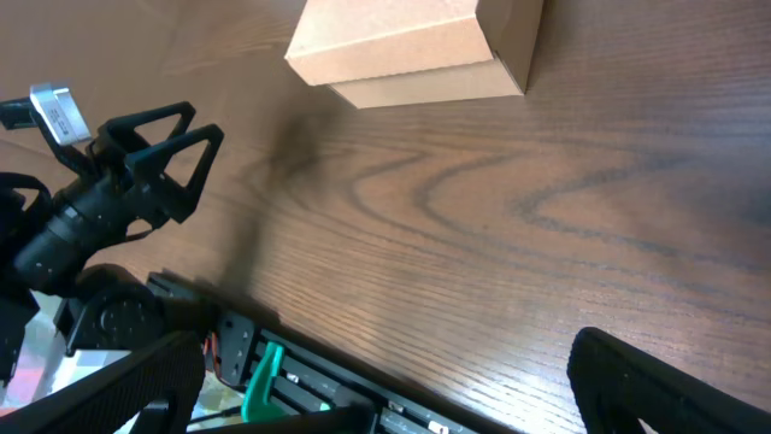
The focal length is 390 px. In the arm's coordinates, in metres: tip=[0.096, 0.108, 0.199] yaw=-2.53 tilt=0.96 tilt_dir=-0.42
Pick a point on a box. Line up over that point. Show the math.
Box: pixel (398, 52)
Going straight down, the gripper lands at: (574, 360)
Offset right in the image ≈ -0.075 m
Offset up in the image ≈ 0.224 m
Image right, in the arm's axes = (cos(yaw), sin(yaw)) = (cos(-2.53), sin(-2.53)) = (-0.819, -0.574)
Image up, in the arm's axes = (-sin(yaw), cos(yaw)) = (0.574, -0.819)
Move = offset right * image right + offset up * image up = -0.075 * (-0.819, -0.574) + 0.224 * (0.574, -0.819) = (0.190, -0.140) m
New position = tip + move = (0.096, 0.108) + (0.190, -0.140) = (0.286, -0.032) m
Distance to move = sqrt(0.190^2 + (-0.140)^2) = 0.236 m
Lined up to begin with (within 0.02 m)? 0.236 >= 0.02, so no
